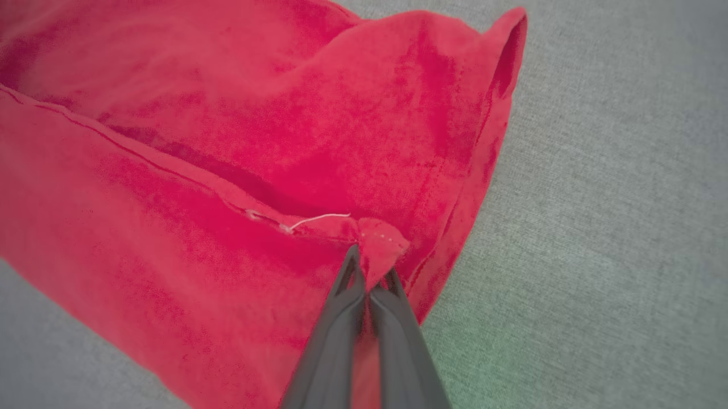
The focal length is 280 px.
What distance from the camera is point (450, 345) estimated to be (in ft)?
0.40

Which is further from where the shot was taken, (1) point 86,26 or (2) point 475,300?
(1) point 86,26

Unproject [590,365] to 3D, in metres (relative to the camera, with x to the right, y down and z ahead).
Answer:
(0.096, 0.068, 0.115)

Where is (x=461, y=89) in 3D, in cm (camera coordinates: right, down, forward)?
(4.3, -5.0, 12.2)

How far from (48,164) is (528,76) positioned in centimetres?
28.2

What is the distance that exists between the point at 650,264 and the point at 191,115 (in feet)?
0.79

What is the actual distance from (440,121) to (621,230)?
98 millimetres

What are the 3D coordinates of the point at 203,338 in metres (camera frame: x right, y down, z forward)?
(-0.073, 0.061, 0.127)

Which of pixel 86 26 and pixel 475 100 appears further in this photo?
pixel 86 26

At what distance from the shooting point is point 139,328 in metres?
0.13

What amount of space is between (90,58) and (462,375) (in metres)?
0.28

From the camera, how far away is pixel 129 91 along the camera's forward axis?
0.16 meters

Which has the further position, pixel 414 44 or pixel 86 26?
pixel 86 26

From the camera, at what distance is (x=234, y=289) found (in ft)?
0.42

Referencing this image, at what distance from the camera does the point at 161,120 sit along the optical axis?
0.16 metres

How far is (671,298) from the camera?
0.12m

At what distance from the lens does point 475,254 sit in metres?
0.13

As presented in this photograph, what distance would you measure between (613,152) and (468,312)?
0.361 ft

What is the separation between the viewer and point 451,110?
0.13 meters

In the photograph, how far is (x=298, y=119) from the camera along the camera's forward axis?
0.462 ft

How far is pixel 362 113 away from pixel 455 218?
0.07m
